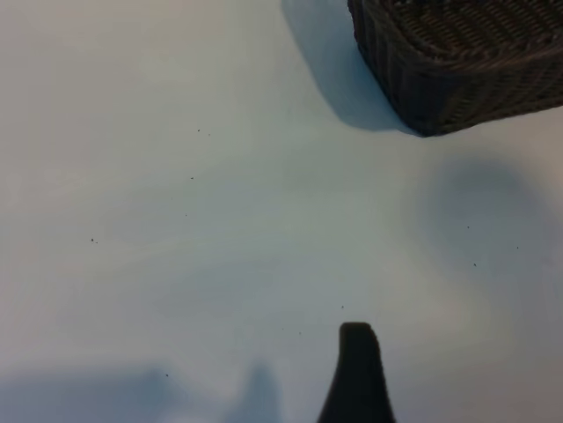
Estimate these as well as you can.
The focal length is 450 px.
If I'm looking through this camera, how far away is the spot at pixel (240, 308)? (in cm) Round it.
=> 22cm.
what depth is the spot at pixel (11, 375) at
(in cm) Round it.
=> 21cm.
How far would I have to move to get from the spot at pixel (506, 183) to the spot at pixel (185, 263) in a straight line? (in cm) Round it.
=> 19cm.
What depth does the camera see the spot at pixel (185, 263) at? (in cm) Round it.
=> 24cm.
